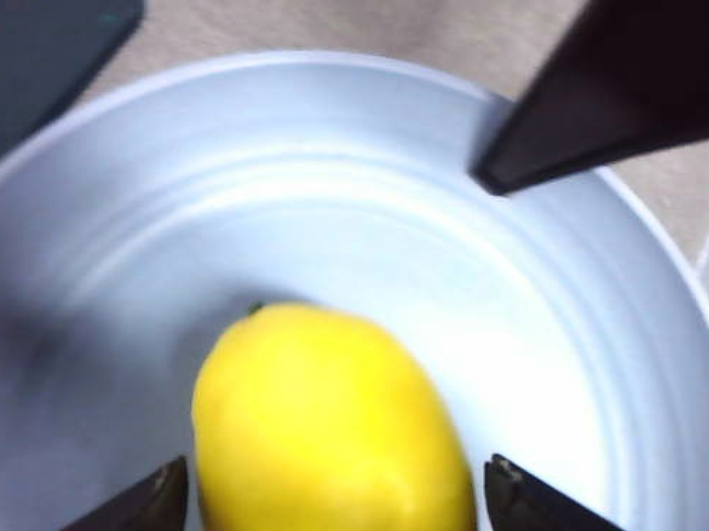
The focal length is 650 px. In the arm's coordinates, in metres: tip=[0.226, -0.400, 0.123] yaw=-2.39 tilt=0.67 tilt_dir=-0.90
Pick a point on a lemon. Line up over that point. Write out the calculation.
Lemon: pixel (330, 491)
Spot straight below the gripper: (344, 503)
Gap right in the picture ≈ -0.003 m
Gap up in the picture ≈ 0.001 m
Picture right, in the arm's axes = (cos(yaw), sin(yaw)) = (cos(-2.39), sin(-2.39)) = (-0.731, -0.683)
Picture up, in the arm's axes = (-sin(yaw), cos(yaw)) = (0.683, -0.731)
Move = gap right * picture right + gap up * picture up = -0.003 * (-0.731, -0.683) + 0.001 * (0.683, -0.731) = (0.003, 0.001) m
New position = tip + move = (0.226, -0.400) + (0.003, 0.001) = (0.229, -0.399) m
Length of the move = sqrt(0.003^2 + 0.001^2) = 0.003 m
Lined up before moving (within 0.02 m)? 0.003 < 0.02, so yes
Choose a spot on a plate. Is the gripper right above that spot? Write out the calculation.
Plate: pixel (445, 187)
Spot straight below the gripper: (344, 503)
Gap right in the picture ≈ 0.034 m
Gap up in the picture ≈ 0.095 m
Picture right, in the arm's axes = (cos(yaw), sin(yaw)) = (cos(-2.39), sin(-2.39)) = (-0.731, -0.683)
Picture up, in the arm's axes = (-sin(yaw), cos(yaw)) = (0.683, -0.731)
Move = gap right * picture right + gap up * picture up = 0.034 * (-0.731, -0.683) + 0.095 * (0.683, -0.731) = (0.040, -0.093) m
New position = tip + move = (0.226, -0.400) + (0.040, -0.093) = (0.266, -0.493) m
Length of the move = sqrt(0.040^2 + (-0.093)^2) = 0.101 m
Lined up (within 0.02 m)? 0.101 >= 0.02, so no
